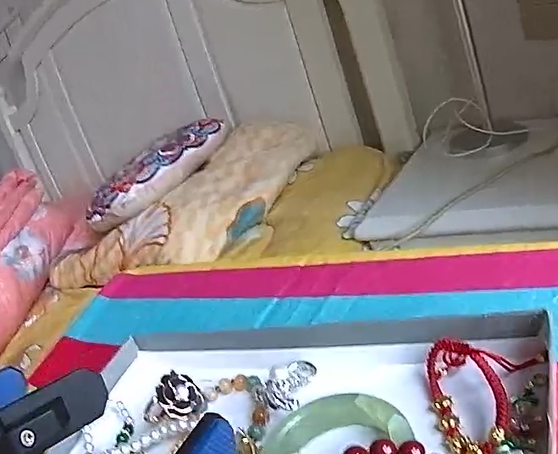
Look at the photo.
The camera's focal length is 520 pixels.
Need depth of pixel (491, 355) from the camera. Approximately 228 mm.
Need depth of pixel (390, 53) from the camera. Approximately 1000 mm.
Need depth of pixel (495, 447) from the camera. Approximately 193 mm.
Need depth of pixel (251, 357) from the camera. Approximately 325 mm.
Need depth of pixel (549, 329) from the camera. Approximately 213 mm.
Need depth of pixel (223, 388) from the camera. Approximately 319 mm.
